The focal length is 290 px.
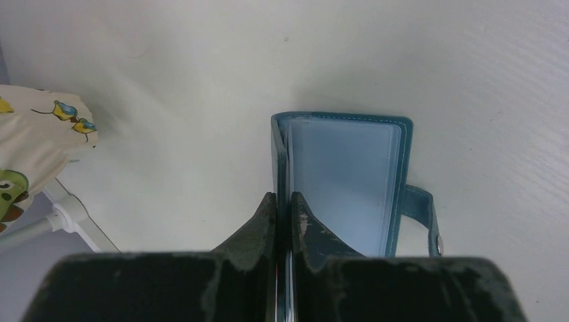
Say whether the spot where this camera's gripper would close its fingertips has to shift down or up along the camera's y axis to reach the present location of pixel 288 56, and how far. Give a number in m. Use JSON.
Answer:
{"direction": "up", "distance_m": 0.084}

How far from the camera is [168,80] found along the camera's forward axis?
24.6cm

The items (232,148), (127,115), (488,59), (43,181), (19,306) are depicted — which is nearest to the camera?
(488,59)

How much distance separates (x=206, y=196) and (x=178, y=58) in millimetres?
126

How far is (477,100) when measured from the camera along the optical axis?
0.136 m

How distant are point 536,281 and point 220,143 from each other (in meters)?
0.222

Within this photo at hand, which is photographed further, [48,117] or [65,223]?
[65,223]

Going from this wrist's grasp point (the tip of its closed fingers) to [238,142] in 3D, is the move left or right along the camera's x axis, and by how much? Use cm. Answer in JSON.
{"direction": "left", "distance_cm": 3.8}

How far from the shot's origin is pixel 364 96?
0.163 metres

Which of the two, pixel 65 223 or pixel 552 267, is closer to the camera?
pixel 552 267

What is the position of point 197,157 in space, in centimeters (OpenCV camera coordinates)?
(-8.3, -0.4, 26.5)

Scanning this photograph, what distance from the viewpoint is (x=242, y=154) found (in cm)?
23.2

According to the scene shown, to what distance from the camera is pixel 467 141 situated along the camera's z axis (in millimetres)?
145

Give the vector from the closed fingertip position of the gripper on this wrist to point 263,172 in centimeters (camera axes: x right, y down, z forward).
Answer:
(-1.8, -1.1, 7.8)

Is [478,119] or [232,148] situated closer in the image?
[478,119]

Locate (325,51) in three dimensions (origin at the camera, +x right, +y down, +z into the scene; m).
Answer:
(0.021, -0.063, 0.165)

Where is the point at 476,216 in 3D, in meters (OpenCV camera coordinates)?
(0.102, 0.030, 0.156)

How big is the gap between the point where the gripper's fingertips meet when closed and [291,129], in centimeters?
4.9

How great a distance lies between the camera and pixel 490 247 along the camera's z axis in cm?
15.9

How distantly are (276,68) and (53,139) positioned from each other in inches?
7.85

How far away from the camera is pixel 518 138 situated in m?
0.133

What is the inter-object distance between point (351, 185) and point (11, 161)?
7.09 inches

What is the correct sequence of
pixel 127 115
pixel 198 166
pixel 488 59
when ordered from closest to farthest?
1. pixel 488 59
2. pixel 198 166
3. pixel 127 115

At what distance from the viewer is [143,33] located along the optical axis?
240 mm

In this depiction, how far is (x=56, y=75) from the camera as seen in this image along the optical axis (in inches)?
13.65

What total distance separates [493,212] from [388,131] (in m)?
0.069

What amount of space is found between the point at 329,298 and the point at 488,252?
6.69 inches
